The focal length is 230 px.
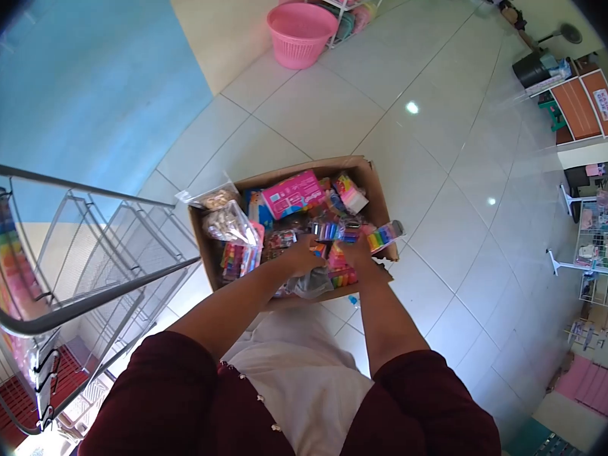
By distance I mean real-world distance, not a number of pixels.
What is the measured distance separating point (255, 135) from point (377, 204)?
501 mm

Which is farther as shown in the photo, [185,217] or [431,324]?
[431,324]

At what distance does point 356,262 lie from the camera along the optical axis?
0.542 metres

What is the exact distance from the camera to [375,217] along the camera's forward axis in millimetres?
710

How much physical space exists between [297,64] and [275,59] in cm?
13.2

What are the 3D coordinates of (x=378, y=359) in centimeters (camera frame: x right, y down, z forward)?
(13.0, 22.5, 34.3)

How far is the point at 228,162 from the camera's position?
799 mm

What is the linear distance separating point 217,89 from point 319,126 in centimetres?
44.6

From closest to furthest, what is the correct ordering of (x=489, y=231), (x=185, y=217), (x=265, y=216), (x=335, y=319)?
(x=265, y=216) < (x=185, y=217) < (x=335, y=319) < (x=489, y=231)

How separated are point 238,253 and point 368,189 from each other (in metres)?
0.439

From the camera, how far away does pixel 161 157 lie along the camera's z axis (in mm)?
756

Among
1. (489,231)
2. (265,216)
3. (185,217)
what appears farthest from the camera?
(489,231)

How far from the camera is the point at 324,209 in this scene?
0.691m

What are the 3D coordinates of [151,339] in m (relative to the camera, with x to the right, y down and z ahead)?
(-0.209, 0.152, 0.243)

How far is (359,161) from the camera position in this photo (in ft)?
2.217

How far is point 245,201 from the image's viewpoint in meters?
0.696

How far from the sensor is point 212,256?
0.669 m

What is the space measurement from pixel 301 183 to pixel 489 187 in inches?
41.94

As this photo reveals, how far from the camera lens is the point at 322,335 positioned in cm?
58.8

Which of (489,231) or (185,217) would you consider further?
(489,231)

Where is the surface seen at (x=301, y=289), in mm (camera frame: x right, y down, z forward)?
(-6, 135, 499)

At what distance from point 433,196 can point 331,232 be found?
0.538 metres

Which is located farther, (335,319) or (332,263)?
(335,319)
